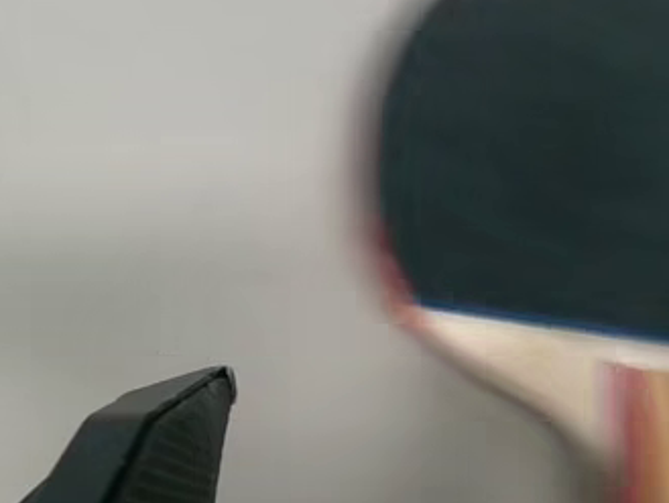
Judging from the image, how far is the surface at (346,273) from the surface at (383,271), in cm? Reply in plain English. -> In the real scene, the surface at (346,273) and the surface at (383,271) are separated by 0.9 cm, point to point.
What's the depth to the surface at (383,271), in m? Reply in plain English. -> Looking through the camera, the surface at (383,271) is about 0.197 m away.
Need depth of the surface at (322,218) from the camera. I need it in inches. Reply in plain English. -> The distance from the camera to the surface at (322,218) is 8.1 in.
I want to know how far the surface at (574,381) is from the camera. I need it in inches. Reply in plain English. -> The camera is separated from the surface at (574,381) by 7.1 in.
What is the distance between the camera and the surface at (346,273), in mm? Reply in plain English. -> Measured from the camera, the surface at (346,273) is 197 mm away.
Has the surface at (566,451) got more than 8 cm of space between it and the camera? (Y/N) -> Y.
